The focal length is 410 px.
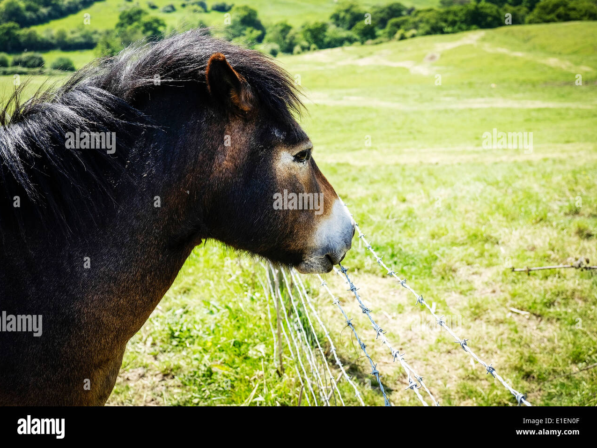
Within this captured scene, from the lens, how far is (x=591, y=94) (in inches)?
1353

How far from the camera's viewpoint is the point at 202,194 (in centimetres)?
227

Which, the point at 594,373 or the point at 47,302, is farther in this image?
the point at 594,373

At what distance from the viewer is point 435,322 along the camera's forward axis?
5333 millimetres

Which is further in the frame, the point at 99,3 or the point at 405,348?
the point at 99,3

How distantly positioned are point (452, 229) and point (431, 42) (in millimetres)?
68835

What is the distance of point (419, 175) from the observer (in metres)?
12.1

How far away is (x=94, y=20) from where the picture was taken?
62111 millimetres

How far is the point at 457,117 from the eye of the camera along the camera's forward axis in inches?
1194

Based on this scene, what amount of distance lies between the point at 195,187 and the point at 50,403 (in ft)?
4.52

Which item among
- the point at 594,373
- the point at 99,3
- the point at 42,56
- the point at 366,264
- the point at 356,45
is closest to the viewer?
the point at 594,373

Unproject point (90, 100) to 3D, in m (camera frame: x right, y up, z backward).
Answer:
(-1.13, 0.67, -2.19)

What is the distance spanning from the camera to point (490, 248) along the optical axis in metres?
7.02

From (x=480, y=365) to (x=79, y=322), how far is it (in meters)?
4.25

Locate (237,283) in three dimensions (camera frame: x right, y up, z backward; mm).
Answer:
(-898, -875, -5941)

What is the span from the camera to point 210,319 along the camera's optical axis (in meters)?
5.28

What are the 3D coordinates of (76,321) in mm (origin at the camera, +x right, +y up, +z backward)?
(-1155, -506, -2111)

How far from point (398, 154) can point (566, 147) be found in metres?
7.37

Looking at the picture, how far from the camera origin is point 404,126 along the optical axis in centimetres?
2752

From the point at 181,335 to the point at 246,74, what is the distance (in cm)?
379

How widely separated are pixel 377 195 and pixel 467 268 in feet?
12.2

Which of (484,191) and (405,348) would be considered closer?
(405,348)

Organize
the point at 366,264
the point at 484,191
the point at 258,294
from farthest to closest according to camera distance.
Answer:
the point at 484,191, the point at 366,264, the point at 258,294
